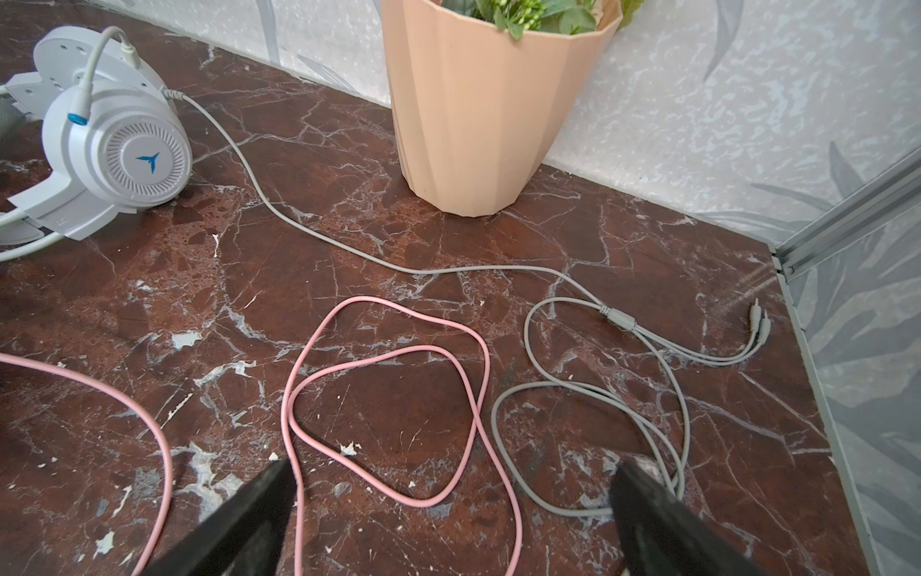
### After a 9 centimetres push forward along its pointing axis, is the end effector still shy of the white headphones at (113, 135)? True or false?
true

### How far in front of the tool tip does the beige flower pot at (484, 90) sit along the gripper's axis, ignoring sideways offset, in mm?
214 millimetres

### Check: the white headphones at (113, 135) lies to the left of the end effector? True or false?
true

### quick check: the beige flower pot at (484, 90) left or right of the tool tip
right

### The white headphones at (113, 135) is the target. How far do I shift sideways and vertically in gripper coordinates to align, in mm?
left by 258 millimetres / up by 75 millimetres

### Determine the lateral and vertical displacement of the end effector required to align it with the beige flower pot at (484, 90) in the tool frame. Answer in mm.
right by 30 millimetres / up by 103 millimetres

